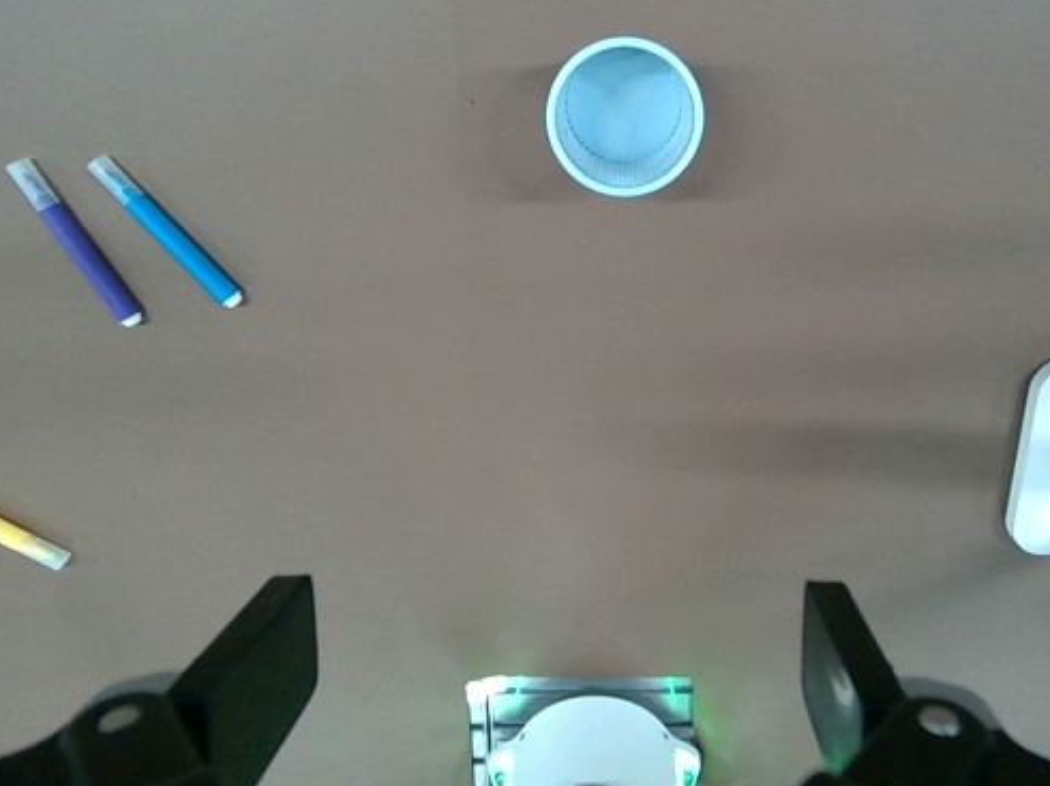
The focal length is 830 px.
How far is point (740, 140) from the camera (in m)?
0.573
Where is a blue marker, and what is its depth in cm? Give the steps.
Position in the image: (140, 204)
Edges: (95, 160), (239, 304)
Size in pixels = sqrt((239 - 95)^2 + (304 - 160)^2) = 204 px
Real size: about 13.6 cm
Distance = focal length * real size / size in pixels = 830 * 13.6 / 204 = 55.3 cm
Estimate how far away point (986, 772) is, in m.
0.097
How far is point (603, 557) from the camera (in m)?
0.678
